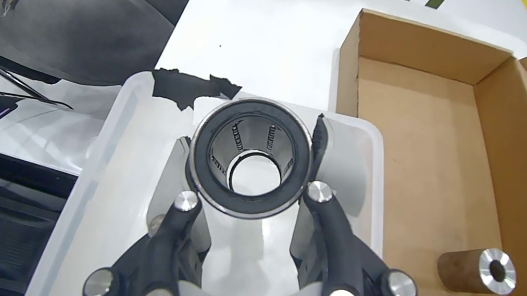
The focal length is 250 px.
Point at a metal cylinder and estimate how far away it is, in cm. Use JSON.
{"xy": [479, 270], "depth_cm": 19.6}
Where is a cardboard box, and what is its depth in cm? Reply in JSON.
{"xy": [493, 152], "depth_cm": 29.4}
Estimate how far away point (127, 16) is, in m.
0.401
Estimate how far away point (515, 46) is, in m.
0.414
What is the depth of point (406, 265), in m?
0.240
